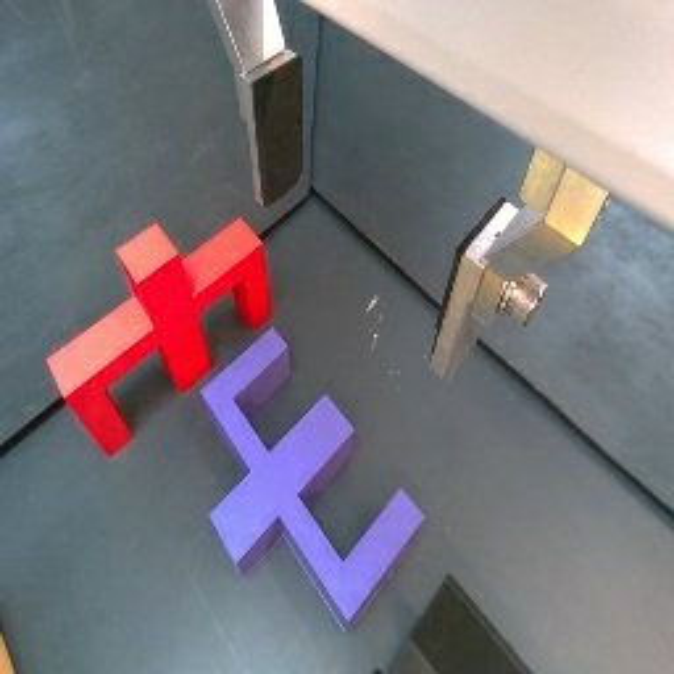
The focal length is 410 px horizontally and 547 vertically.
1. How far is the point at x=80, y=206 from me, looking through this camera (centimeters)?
~32.5 centimeters
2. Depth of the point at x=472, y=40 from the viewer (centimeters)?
~6.5 centimeters
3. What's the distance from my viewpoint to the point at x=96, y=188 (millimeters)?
~330 millimeters
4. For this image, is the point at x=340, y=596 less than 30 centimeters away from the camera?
Yes
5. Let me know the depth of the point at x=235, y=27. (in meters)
~0.134 meters
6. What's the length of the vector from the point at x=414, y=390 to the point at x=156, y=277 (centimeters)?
~20.4 centimeters
